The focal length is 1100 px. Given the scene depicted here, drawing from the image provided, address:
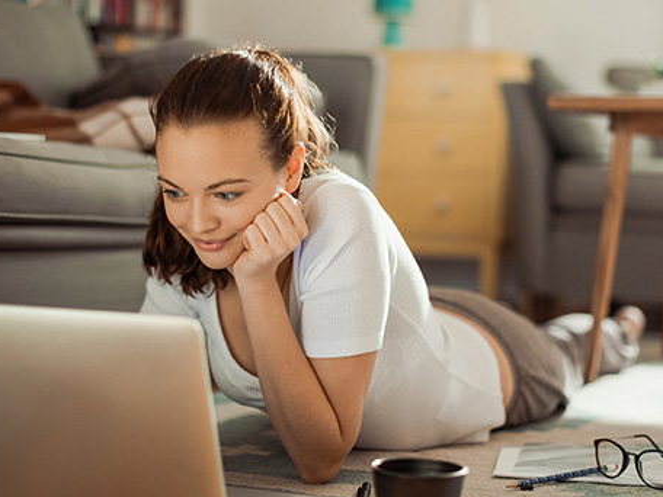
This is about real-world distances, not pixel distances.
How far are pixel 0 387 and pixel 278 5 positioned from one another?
13.5 feet

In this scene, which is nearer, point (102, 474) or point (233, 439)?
point (102, 474)

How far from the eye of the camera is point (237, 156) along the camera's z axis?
1.17 meters

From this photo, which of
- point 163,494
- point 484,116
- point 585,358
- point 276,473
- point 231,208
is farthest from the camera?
point 484,116

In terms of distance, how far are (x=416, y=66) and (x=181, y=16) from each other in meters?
1.06

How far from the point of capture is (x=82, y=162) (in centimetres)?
196

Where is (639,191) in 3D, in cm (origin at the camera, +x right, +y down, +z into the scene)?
(86, -16, 306)

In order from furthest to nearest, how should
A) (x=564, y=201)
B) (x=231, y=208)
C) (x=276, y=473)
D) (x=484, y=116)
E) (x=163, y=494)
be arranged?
(x=484, y=116) → (x=564, y=201) → (x=276, y=473) → (x=231, y=208) → (x=163, y=494)

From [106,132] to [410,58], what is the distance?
6.80 ft

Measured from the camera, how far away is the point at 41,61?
107 inches

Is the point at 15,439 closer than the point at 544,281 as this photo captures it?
Yes

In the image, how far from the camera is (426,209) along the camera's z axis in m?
4.09

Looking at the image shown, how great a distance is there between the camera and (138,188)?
208 centimetres

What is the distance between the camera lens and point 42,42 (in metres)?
2.77

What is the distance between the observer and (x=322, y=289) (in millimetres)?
1247

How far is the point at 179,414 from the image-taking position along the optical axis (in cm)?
93

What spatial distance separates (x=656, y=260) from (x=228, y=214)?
2161 millimetres

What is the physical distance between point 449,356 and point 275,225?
0.44 m

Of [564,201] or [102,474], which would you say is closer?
[102,474]

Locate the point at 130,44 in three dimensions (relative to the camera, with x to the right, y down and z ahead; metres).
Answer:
(-0.78, -0.79, 4.27)

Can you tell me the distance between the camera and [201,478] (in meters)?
0.95

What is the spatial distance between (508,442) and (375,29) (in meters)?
3.36

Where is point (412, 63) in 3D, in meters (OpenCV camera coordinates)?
(0.30, -0.70, 4.13)
